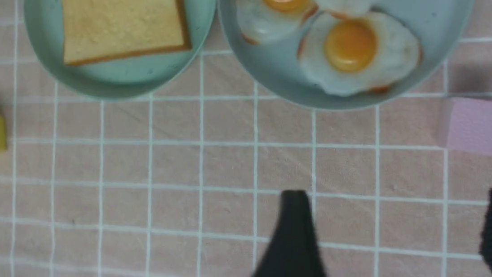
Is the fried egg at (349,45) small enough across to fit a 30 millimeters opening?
no

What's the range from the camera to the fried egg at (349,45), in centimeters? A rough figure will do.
31 centimeters

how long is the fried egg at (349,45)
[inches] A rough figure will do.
4 inches

